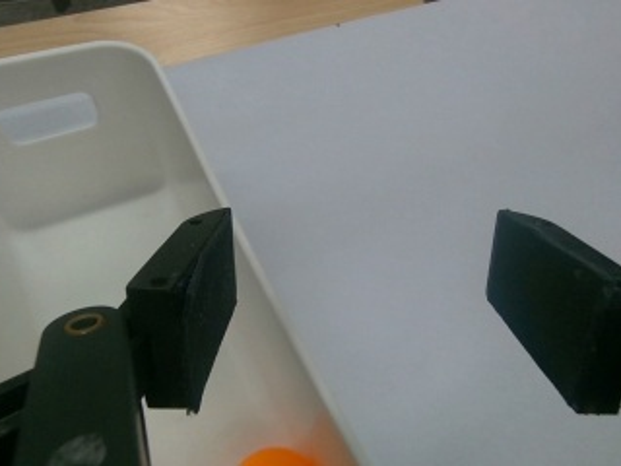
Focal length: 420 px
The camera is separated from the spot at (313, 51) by 344 millimeters.
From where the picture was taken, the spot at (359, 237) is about 268 millimeters away.
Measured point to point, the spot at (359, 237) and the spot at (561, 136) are 202 millimeters apart.
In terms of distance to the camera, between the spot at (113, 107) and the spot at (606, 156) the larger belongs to the spot at (606, 156).
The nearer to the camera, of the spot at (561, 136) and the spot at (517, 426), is the spot at (517, 426).
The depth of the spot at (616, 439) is 228 millimeters.
